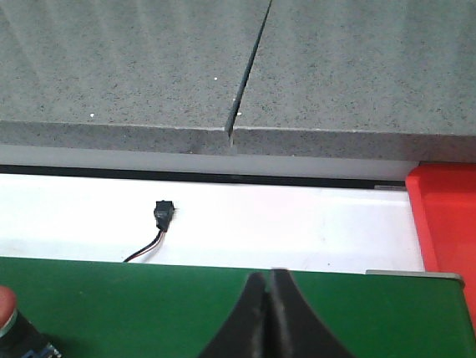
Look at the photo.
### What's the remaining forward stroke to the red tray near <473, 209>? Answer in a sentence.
In the gripper's forward direction, the gap from the tips to the red tray near <473, 209> measures 13.7in.

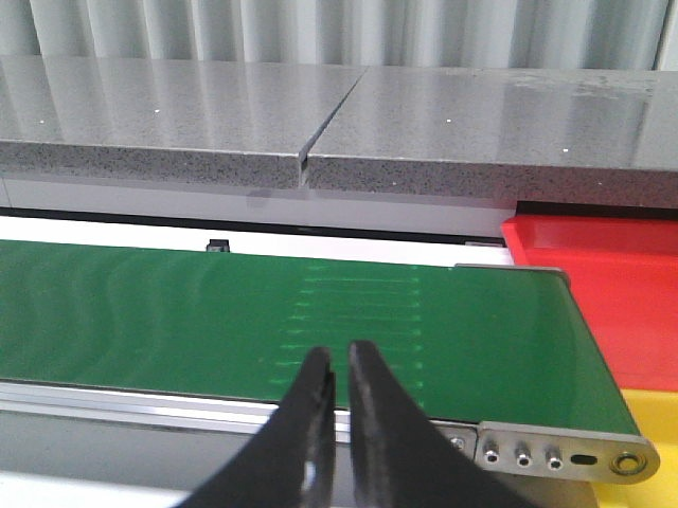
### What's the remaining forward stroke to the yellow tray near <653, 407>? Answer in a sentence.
In the gripper's forward direction, the gap from the tips to the yellow tray near <653, 407> measures 6.6in.

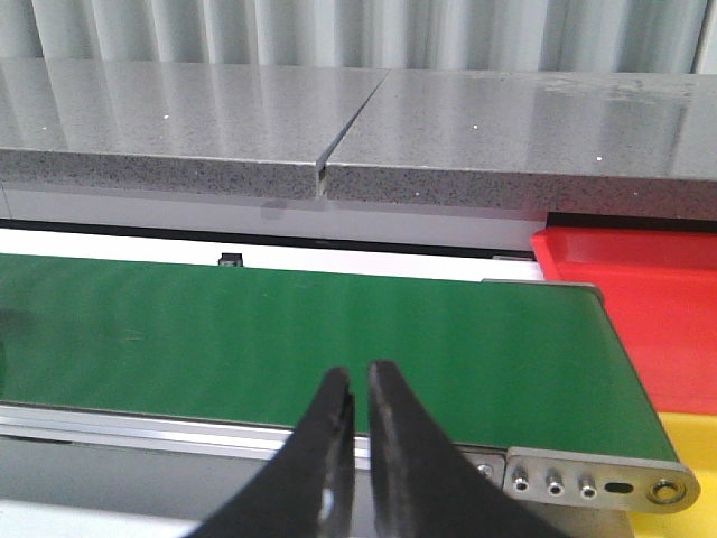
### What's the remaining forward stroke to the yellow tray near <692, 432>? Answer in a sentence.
In the gripper's forward direction, the gap from the tips to the yellow tray near <692, 432> measures 6.6in.

